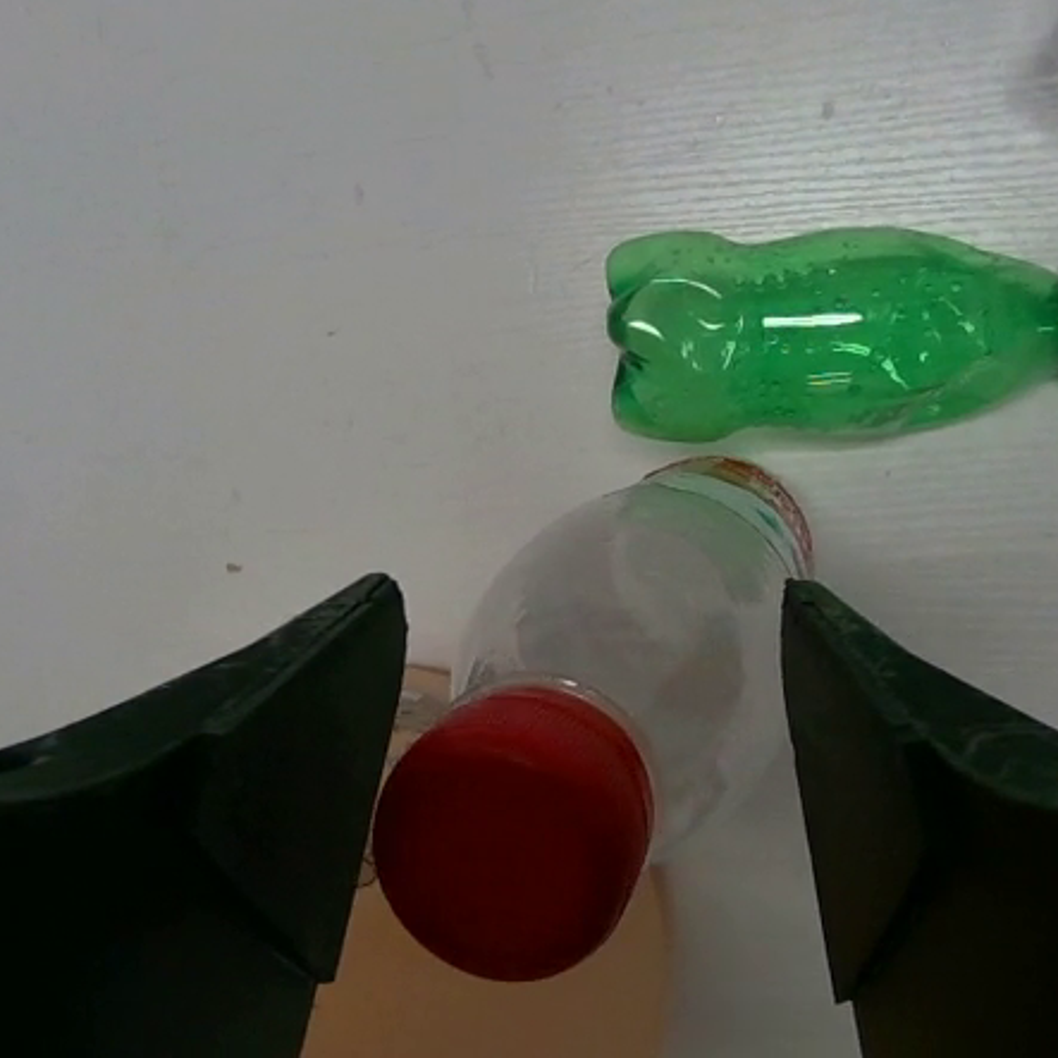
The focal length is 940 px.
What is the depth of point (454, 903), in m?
0.11
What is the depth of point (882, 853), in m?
0.09
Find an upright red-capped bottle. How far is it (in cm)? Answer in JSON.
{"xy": [591, 715], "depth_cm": 11.2}
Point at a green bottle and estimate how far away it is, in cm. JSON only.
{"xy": [853, 354], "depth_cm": 25.8}
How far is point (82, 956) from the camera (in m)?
0.06
